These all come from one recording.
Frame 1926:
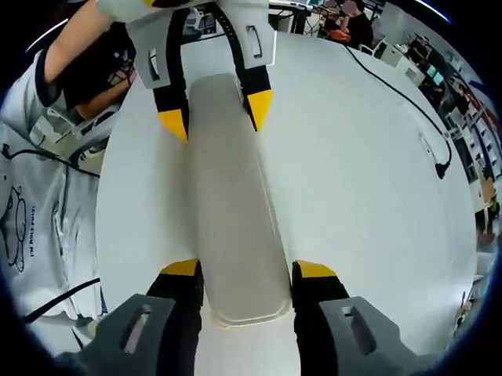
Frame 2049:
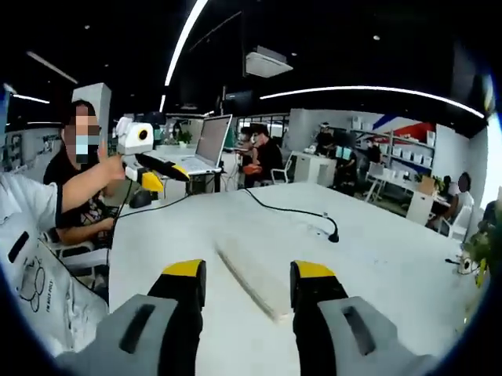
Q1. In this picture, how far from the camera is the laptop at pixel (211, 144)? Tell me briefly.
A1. About 30.8 inches.

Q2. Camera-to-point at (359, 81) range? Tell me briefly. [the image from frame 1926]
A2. 9.5 inches, roughly.

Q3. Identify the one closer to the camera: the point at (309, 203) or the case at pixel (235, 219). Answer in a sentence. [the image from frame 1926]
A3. That's the case at pixel (235, 219).

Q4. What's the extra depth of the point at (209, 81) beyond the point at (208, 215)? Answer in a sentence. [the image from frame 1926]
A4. The point at (209, 81) is 1.6 inches farther back.

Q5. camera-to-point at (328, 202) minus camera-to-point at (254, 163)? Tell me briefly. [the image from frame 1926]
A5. Something like 0.9 inches.

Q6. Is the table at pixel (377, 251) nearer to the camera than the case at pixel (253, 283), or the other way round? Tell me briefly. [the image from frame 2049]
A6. the case

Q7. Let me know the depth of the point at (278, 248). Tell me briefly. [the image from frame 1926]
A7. Close to 3.9 inches.

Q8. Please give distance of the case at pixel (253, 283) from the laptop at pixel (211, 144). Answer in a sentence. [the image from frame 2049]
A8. That's roughly 26.3 inches.

